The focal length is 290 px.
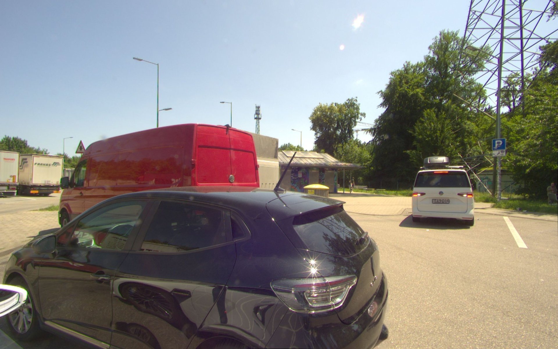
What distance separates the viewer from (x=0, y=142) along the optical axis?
203ft

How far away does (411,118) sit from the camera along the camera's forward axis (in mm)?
50074

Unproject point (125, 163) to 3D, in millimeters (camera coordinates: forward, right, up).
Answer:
(6210, -3357, 348)

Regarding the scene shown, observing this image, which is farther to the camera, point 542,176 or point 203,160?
point 542,176

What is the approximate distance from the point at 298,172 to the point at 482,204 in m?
16.0

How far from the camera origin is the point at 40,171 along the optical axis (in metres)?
27.6

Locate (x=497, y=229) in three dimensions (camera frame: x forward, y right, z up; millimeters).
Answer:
(8884, 6808, -1499)

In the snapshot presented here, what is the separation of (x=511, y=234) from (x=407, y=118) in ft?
152

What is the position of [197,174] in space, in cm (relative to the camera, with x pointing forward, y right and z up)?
(494, -141, 9)

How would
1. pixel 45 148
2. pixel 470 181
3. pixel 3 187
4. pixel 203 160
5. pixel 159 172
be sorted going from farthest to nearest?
pixel 45 148
pixel 3 187
pixel 470 181
pixel 159 172
pixel 203 160

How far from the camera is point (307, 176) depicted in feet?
97.8

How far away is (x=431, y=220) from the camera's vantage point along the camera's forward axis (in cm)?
1114

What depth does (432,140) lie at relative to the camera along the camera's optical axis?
31532 mm

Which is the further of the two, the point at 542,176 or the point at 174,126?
the point at 542,176

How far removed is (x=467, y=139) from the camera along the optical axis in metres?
51.3

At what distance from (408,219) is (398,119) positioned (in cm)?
4346

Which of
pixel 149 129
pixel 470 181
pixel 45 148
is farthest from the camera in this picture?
pixel 45 148

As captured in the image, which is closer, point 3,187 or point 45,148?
point 3,187

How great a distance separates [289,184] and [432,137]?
57.0 ft

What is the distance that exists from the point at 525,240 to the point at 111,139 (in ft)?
34.5

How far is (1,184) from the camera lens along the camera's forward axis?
26.4 metres

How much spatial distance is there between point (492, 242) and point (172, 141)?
770 cm

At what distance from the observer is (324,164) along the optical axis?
93.4ft
